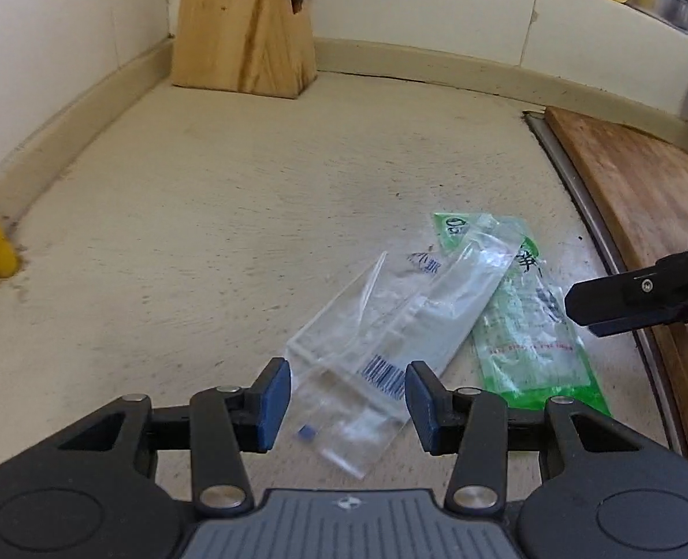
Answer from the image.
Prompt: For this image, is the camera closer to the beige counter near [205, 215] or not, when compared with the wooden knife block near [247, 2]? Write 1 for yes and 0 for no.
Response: 1

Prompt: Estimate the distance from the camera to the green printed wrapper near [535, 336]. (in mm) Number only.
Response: 217

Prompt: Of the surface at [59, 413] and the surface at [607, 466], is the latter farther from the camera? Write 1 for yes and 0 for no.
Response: 0

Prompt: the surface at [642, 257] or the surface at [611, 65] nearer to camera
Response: surface at [642, 257]

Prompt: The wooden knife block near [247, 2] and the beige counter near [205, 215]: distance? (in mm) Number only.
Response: 239

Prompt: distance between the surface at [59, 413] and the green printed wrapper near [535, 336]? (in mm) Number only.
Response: 248

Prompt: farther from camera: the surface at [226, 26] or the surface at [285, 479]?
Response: surface at [226, 26]

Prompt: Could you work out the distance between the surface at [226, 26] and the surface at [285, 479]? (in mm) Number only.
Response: 410

